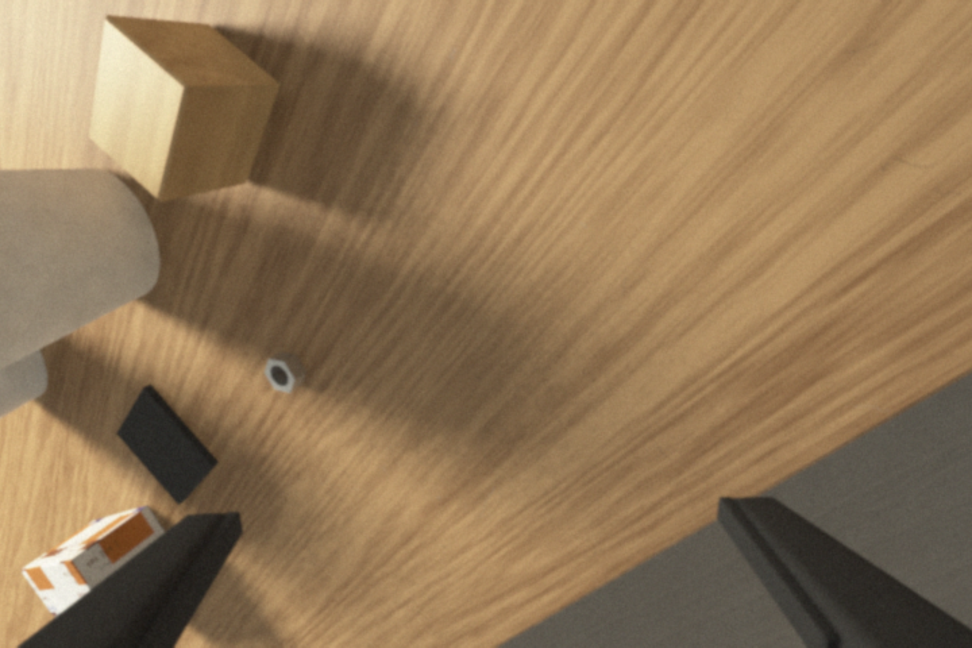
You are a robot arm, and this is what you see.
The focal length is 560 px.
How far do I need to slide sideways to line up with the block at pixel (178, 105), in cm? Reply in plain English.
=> The lateral offset of the block at pixel (178, 105) from the gripper fingertips is 7.5 centimeters to the left.
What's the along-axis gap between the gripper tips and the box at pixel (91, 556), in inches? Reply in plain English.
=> The forward offset of the box at pixel (91, 556) from the gripper's fingertips along the approach axis is 5.5 inches.
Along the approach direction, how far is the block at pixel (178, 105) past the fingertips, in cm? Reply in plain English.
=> In the pointing direction, the distance still to close between the jaws and the block at pixel (178, 105) is 5.9 centimeters.
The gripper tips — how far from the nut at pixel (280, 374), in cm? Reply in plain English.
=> From the end effector fingertips to the nut at pixel (280, 374) it is 12.8 centimeters.
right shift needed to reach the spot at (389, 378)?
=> no
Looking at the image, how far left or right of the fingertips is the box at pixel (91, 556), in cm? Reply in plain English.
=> The lateral offset of the box at pixel (91, 556) from the gripper fingertips is 18.8 centimeters to the left.
